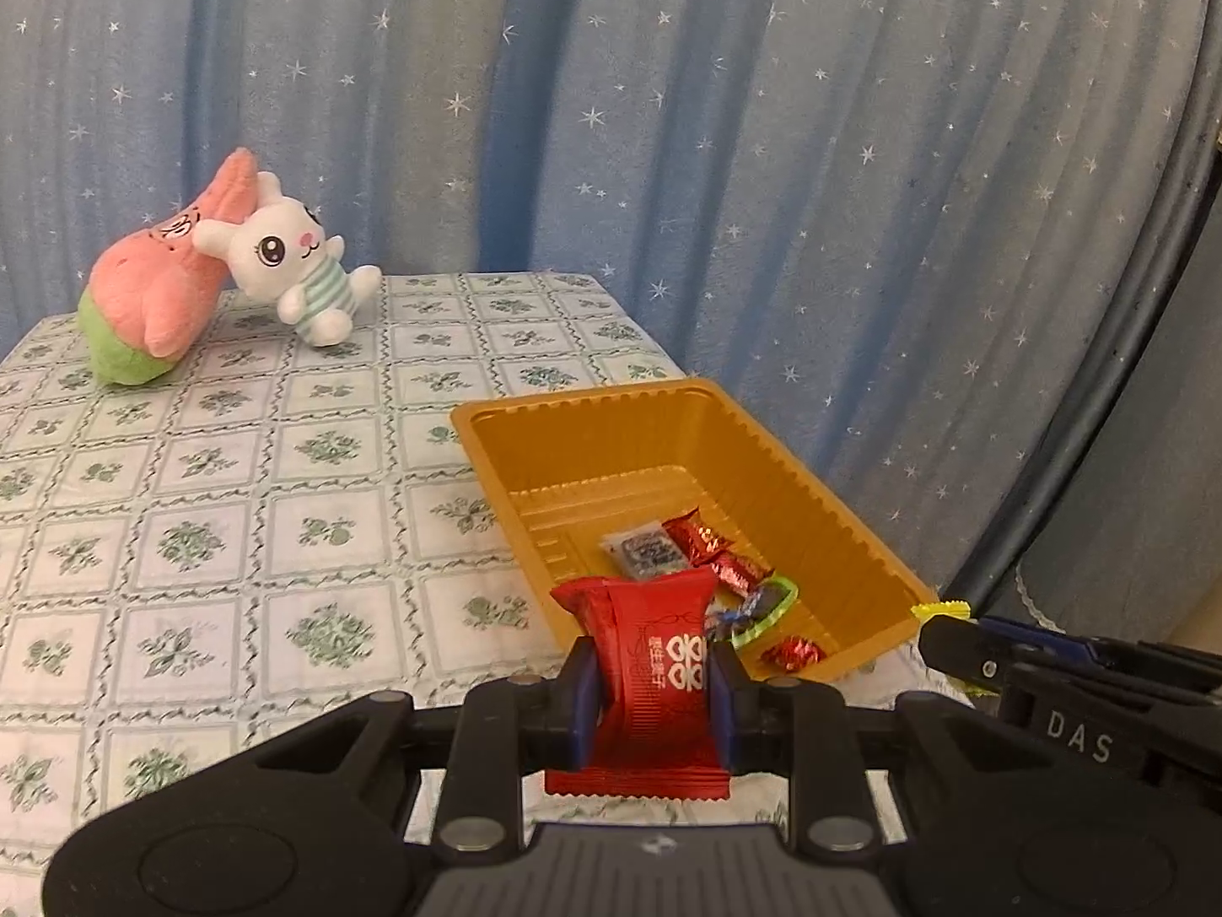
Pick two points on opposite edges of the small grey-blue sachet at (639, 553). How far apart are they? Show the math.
Actual size ≈ 4.0 cm
Endpoints: (613, 561), (675, 543)
Apparent size = √((675 - 613)² + (561 - 543)²) = 65 px
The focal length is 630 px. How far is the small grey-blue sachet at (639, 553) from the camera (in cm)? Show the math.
Distance = focal length × actual size / apparent size = 630 × 4.0 / 65 = 38.8 cm
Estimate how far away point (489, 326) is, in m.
0.627
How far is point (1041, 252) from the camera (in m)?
0.899
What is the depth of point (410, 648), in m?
0.318
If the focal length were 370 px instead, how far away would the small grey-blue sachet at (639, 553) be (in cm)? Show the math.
Distance = focal length × actual size / apparent size = 370 × 4.0 / 65 = 22.8 cm
